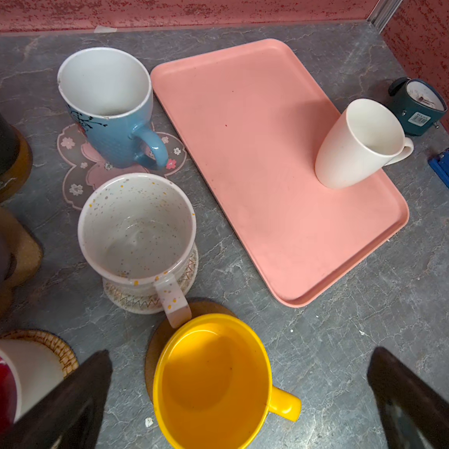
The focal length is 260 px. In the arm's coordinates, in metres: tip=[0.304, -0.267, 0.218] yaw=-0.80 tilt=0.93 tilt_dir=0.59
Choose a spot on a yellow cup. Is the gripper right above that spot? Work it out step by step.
Yellow cup: pixel (209, 382)
Spot straight below the gripper: (193, 354)
Gap right in the picture ≈ 0.016 m
Gap up in the picture ≈ -0.024 m
Picture right, in the arm's axes = (cos(yaw), sin(yaw)) = (cos(-0.80), sin(-0.80)) = (0.697, -0.717)
Picture up, in the arm's axes = (-sin(yaw), cos(yaw)) = (0.717, 0.697)
Move = gap right × picture right + gap up × picture up = 0.016 × (0.697, -0.717) + (-0.024) × (0.717, 0.697) = (-0.006, -0.028) m
Goal = tip + move = (0.304, -0.267) + (-0.006, -0.028) = (0.298, -0.295) m
Distance to move = √((-0.006)² + (-0.028)²) = 0.029 m
Lined up (within 0.02 m)? 0.029 ≥ 0.02, so no
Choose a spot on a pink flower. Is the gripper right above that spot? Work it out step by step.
Pink flower: pixel (80, 172)
Spot straight below the gripper: (193, 354)
Gap right in the picture ≈ -0.147 m
Gap up in the picture ≈ 0.185 m
Picture right, in the arm's axes = (cos(yaw), sin(yaw)) = (cos(-0.80), sin(-0.80)) = (0.697, -0.717)
Picture up, in the arm's axes = (-sin(yaw), cos(yaw)) = (0.717, 0.697)
Move = gap right × picture right + gap up × picture up = -0.147 × (0.697, -0.717) + 0.185 × (0.717, 0.697) = (0.030, 0.234) m
Goal = tip + move = (0.304, -0.267) + (0.030, 0.234) = (0.334, -0.033) m
Distance to move = √(0.030² + 0.234²) = 0.236 m
Lined up (within 0.02 m)? 0.236 ≥ 0.02, so no
